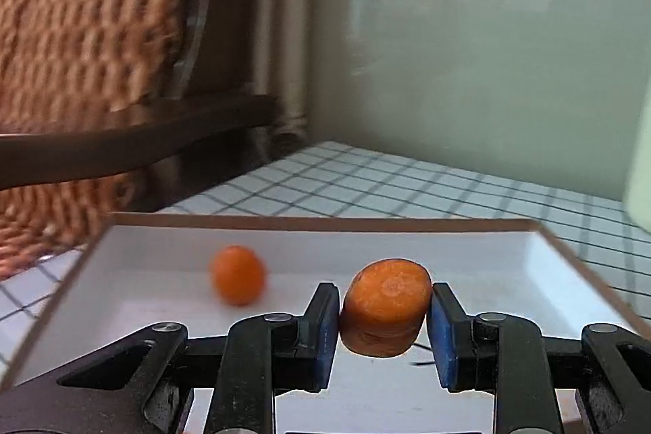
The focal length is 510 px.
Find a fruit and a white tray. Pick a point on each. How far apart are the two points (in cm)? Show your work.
Fruit: pixel (240, 275), depth: about 31.0 cm
White tray: pixel (146, 269), depth: about 34.1 cm
Difference in the image plane: about 8.5 cm
Depth difference = 34.1 - 31.0 = 3.1 cm
Total distance = sqrt(difference in the image plane^2 + depth difference^2) = sqrt(8.5^2 + 3.1^2) = 9.0 cm
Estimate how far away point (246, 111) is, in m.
0.67
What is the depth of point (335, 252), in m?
0.37
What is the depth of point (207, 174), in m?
0.65
